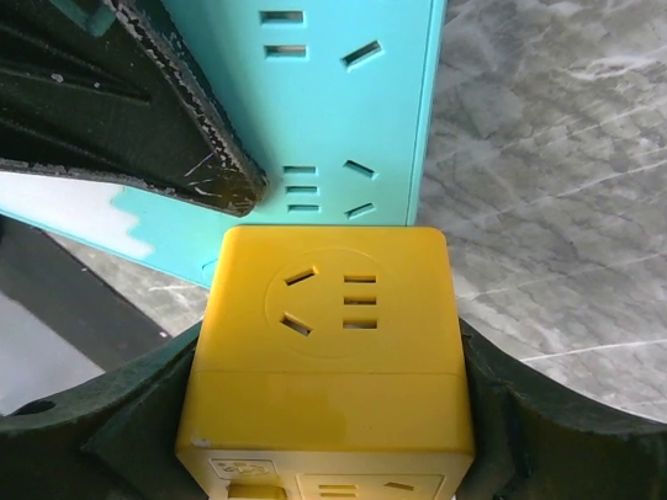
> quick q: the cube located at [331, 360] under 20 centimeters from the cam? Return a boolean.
true
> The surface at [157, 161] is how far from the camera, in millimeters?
103 millimeters
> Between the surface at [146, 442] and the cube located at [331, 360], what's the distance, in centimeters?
3.8 centimeters
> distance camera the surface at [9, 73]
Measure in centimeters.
8.5 centimeters
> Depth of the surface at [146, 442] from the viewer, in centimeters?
8.5 centimeters
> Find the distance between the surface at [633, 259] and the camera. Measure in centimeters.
17.1 centimeters
